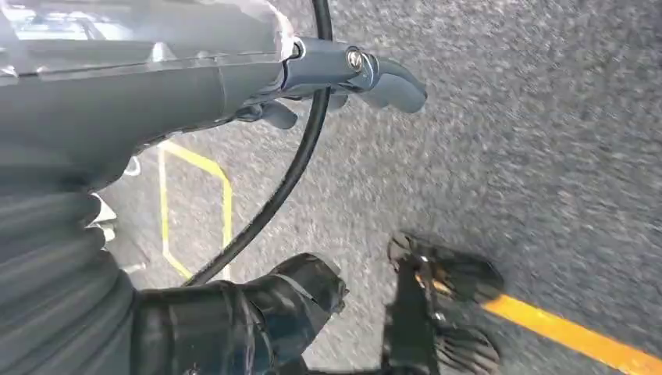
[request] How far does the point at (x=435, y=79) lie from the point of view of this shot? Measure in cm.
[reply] 63.6 cm.
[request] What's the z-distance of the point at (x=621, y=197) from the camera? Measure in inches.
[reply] 19.7 in.
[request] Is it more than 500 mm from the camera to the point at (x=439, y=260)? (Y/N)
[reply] Y.
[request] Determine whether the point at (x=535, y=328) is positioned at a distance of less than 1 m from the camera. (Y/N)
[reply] Y.
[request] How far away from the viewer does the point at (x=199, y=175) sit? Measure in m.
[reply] 1.222 m.
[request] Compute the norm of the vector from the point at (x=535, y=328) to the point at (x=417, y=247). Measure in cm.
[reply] 25.9 cm.
